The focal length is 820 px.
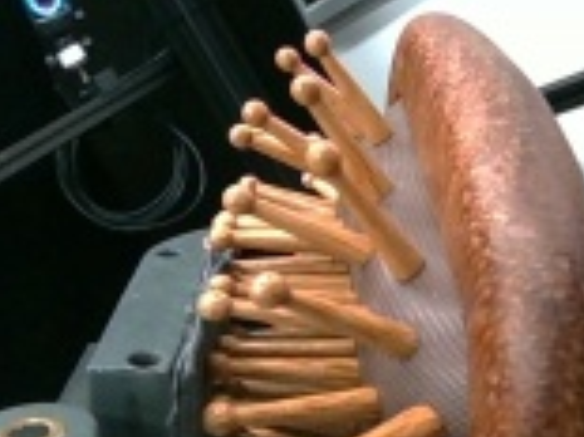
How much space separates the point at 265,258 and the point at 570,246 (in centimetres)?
4.6

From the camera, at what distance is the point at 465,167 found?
79 mm

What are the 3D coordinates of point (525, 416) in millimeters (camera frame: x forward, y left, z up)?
(64, -19, -16)

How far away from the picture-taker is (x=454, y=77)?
8.8cm

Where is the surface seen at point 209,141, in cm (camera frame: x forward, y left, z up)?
(154.6, 15.4, 14.3)

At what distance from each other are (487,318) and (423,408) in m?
0.014

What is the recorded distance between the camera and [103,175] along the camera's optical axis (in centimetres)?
147.6

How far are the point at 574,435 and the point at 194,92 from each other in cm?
150.0

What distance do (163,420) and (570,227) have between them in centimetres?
4.1

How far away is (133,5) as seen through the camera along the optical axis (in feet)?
4.863

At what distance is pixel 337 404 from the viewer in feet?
0.278

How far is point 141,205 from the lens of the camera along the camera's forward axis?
150.8 centimetres

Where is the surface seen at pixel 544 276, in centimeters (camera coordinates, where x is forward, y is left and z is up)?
(6.8, -2.1, -0.5)

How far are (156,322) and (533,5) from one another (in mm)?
1393

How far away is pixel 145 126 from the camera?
153.1 cm

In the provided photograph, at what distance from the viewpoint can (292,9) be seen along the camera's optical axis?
1452 millimetres

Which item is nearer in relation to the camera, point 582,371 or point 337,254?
point 582,371

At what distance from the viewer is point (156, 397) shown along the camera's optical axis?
0.076m

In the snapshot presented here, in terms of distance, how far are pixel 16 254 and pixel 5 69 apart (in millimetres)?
306
